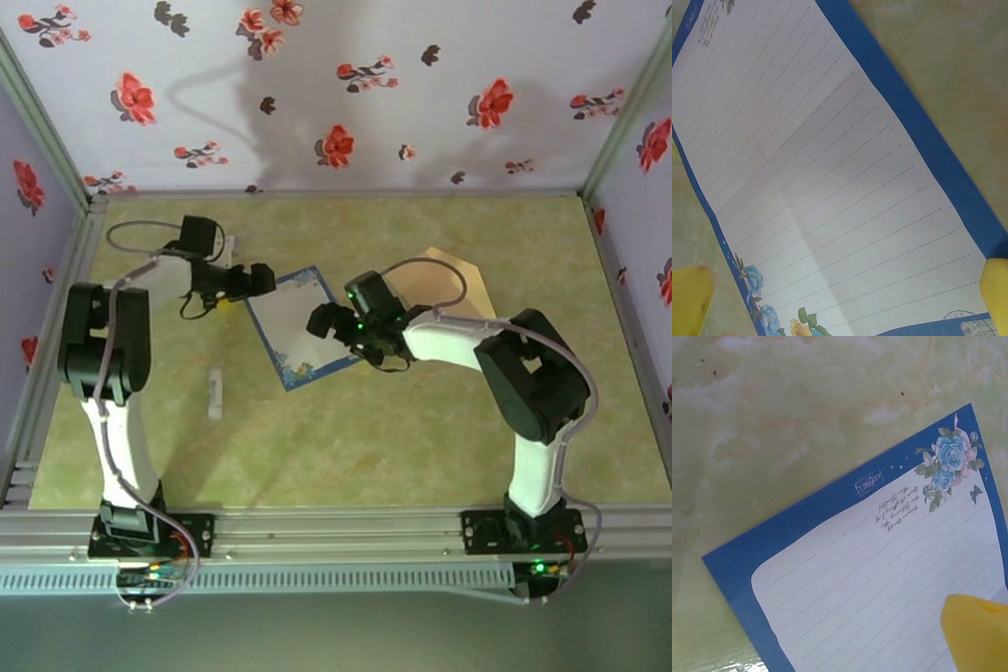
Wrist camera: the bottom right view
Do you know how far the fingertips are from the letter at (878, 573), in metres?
0.057 m

